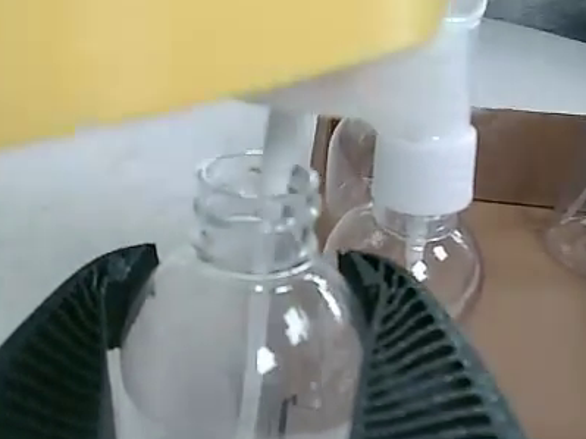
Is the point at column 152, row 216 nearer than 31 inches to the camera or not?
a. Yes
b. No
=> a
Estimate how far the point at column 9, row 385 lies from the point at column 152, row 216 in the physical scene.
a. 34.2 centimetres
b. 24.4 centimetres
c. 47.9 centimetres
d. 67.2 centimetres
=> b
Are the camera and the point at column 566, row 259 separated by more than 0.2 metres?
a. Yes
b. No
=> a
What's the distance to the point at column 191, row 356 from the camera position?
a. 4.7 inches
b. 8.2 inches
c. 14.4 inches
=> a
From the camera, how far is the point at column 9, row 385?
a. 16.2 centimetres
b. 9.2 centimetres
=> b
